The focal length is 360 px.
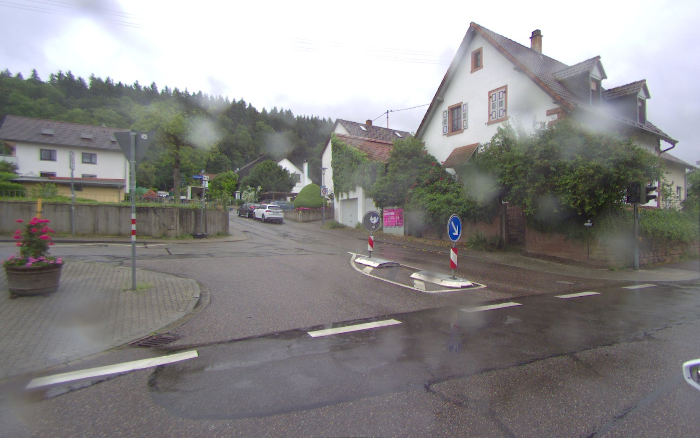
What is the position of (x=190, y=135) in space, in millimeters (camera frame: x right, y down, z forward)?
(-9675, -4931, 21412)

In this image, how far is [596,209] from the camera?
12978mm

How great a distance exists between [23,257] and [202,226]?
12033 millimetres

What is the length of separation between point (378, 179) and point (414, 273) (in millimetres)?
13869

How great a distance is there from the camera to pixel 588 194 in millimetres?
12208

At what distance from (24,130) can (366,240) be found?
55.4 m

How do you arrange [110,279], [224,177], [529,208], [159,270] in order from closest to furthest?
[110,279]
[159,270]
[529,208]
[224,177]

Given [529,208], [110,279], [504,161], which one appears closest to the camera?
[110,279]

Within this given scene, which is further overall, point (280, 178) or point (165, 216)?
point (280, 178)

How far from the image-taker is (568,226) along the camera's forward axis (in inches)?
534

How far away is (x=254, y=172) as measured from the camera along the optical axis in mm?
53470

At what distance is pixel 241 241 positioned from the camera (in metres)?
15.3

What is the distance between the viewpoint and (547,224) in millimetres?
14210

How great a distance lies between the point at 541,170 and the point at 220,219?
617 inches

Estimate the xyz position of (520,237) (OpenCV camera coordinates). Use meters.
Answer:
(7.93, 0.70, 16.94)

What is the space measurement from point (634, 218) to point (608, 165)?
433cm

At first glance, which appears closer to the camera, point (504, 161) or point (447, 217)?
point (447, 217)

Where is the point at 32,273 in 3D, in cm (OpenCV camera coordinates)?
(-542, 85, 609)

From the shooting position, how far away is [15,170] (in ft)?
119

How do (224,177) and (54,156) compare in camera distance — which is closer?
(54,156)

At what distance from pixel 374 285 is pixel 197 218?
10471mm

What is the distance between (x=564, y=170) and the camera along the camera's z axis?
12.3m

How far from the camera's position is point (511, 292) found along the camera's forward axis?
8.17 meters
